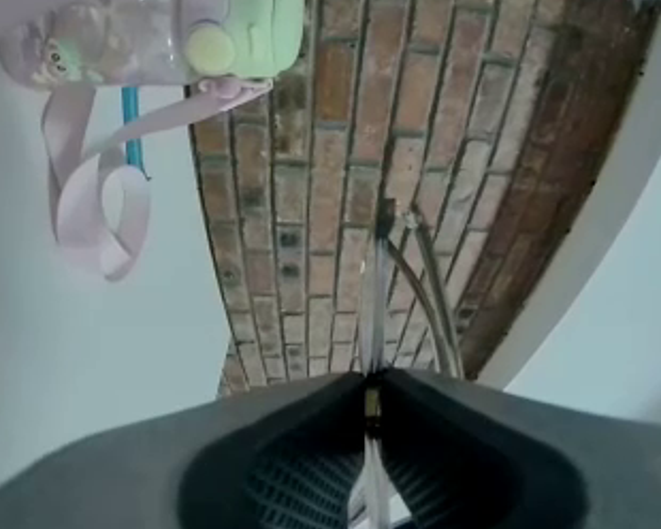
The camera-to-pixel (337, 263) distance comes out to 24 inches.
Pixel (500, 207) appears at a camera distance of 21 inches.
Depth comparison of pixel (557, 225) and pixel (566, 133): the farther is pixel (557, 225).
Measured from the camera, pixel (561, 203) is 21 inches away.
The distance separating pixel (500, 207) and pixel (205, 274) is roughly 22 inches.
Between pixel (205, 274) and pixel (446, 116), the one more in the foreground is pixel (446, 116).
